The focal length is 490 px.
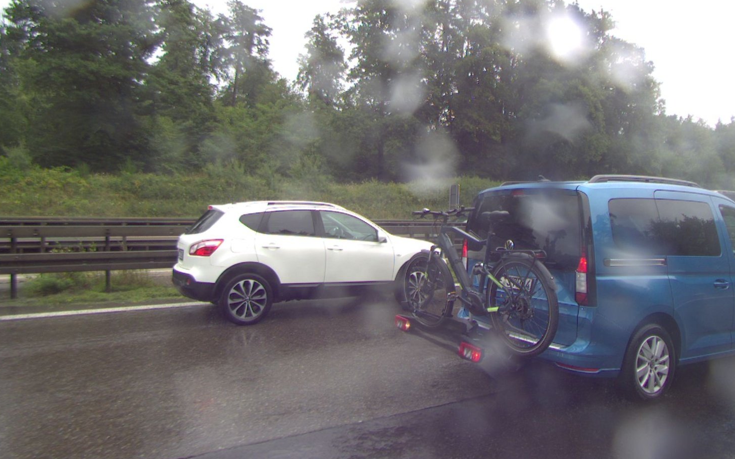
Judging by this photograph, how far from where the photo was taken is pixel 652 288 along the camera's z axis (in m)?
3.81

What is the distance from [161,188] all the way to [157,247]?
30136mm

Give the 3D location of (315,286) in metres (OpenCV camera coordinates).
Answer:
(-0.72, 0.76, 6.99)

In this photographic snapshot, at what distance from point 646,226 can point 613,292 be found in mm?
678

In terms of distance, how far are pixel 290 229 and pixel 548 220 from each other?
4133mm

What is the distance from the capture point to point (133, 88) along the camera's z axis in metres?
37.6

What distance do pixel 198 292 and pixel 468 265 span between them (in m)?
4.09

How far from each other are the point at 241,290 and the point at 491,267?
406cm

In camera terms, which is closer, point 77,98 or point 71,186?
point 71,186

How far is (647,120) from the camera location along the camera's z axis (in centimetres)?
7013

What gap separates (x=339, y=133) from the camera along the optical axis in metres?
53.0

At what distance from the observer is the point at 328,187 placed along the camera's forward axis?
40.4 metres

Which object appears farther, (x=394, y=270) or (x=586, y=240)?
(x=394, y=270)

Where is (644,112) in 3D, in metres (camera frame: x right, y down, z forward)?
(41.66, -16.88, 70.65)

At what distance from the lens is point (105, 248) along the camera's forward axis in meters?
8.75

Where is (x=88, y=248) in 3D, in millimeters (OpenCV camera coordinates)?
(-5051, 319, 9451)

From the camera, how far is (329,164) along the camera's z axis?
1933 inches

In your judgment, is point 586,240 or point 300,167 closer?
point 586,240

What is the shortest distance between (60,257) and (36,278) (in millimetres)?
817

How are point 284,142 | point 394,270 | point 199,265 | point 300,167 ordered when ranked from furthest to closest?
point 284,142 > point 300,167 > point 199,265 > point 394,270

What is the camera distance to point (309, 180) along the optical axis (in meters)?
39.7

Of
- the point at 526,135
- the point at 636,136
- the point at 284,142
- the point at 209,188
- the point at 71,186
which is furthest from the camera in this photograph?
the point at 636,136

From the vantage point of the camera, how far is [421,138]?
4956 cm
